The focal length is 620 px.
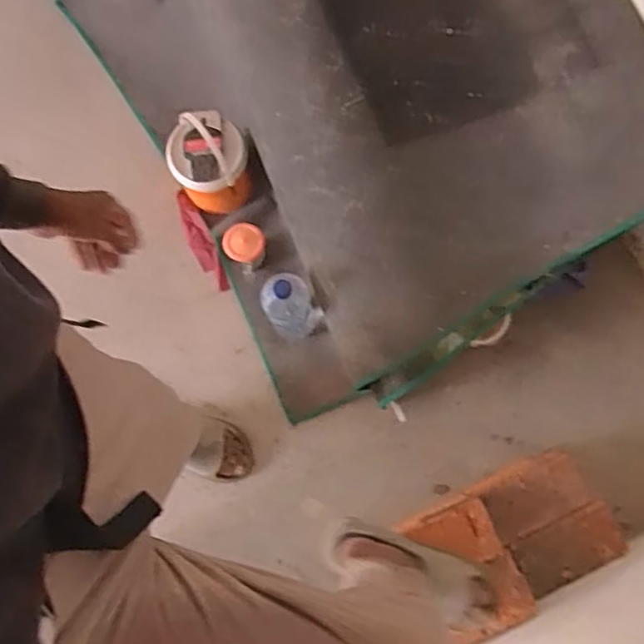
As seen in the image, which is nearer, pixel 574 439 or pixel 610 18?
pixel 610 18

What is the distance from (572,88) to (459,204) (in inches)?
9.98

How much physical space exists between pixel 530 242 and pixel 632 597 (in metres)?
0.58

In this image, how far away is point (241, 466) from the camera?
1.26 meters

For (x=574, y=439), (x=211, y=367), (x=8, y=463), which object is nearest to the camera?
(x=8, y=463)

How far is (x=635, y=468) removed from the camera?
1.16 m

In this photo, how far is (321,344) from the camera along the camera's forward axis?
1.29m

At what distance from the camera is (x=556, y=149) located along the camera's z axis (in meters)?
1.03

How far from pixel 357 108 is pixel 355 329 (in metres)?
0.37

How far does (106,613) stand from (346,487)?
2.594 feet

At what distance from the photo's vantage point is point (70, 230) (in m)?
0.66

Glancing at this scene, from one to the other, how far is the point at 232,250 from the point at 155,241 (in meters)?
0.22

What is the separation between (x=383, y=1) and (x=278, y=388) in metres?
0.75

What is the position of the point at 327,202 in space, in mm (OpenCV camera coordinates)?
(9, -207, 1071)

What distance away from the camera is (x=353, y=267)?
108.0 centimetres

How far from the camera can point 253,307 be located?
1324 mm

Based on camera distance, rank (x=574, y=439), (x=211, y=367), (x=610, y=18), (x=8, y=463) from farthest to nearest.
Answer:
(x=211, y=367) → (x=574, y=439) → (x=610, y=18) → (x=8, y=463)

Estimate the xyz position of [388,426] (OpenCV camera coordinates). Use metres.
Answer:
(0.136, 0.212, 1.255)

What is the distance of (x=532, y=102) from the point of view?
1038 millimetres

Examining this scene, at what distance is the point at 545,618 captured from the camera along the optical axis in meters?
0.98

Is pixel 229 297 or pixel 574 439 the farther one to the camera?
pixel 229 297

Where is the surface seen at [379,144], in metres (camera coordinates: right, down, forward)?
(0.097, -0.299, 1.038)

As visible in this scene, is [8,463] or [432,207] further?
[432,207]
